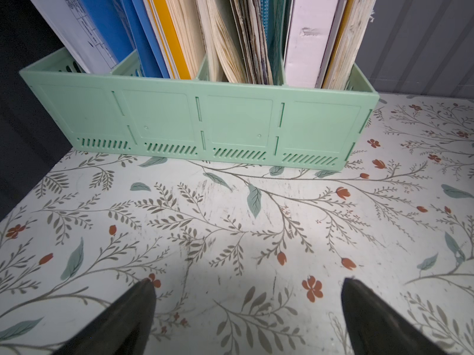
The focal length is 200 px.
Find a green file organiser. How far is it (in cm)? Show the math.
Position in the image: (198, 123)
Edges: (39, 101), (367, 120)
Span in the image = sqrt((367 - 39)^2 + (120 - 101)^2) = 329 px
Physical span: about 33.1 cm
Depth = focal length * physical span / span in the image = 200 * 33.1 / 329 = 20.1 cm
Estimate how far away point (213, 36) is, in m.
0.205
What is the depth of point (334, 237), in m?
0.186
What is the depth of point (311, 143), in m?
0.216
